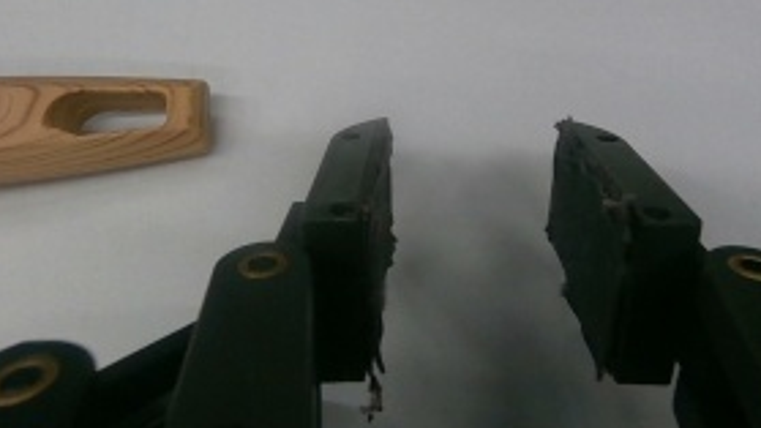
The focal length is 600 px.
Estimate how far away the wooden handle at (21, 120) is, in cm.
13.0
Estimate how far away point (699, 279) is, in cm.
6.9
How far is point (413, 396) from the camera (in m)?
0.110
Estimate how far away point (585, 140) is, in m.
0.092
